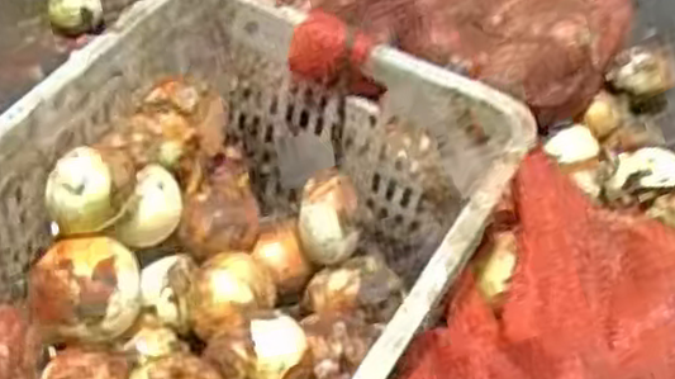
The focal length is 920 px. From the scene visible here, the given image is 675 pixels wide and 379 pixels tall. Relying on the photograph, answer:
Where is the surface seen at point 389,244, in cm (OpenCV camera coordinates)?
(5.1, 5.7, 96.5)

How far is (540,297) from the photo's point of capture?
846mm

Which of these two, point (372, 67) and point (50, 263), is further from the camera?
point (372, 67)

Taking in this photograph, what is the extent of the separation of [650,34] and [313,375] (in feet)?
2.739

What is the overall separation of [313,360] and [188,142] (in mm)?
239

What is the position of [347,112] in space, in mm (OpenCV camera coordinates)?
(7, -72, 888)

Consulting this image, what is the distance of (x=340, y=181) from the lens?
881 mm

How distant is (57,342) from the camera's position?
30.32 inches

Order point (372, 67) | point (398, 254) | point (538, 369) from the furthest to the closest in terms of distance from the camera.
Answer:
point (398, 254), point (372, 67), point (538, 369)

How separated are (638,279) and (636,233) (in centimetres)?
6.3

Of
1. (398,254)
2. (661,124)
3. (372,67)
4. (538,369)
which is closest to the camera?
(538,369)

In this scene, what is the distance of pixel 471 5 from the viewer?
1.022 m

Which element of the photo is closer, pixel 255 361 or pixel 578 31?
pixel 255 361

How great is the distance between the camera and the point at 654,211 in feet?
3.140

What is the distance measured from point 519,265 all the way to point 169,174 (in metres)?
0.332

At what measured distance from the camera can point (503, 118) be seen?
0.805 m

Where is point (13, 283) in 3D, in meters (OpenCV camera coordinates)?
(-0.291, 0.083, 0.788)

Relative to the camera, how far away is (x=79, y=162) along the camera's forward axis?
764mm

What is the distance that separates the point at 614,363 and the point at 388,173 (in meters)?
0.266

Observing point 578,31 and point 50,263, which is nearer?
point 50,263

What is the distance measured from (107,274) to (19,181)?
4.24 inches

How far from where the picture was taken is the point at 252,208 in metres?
0.867

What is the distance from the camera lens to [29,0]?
4.114 ft
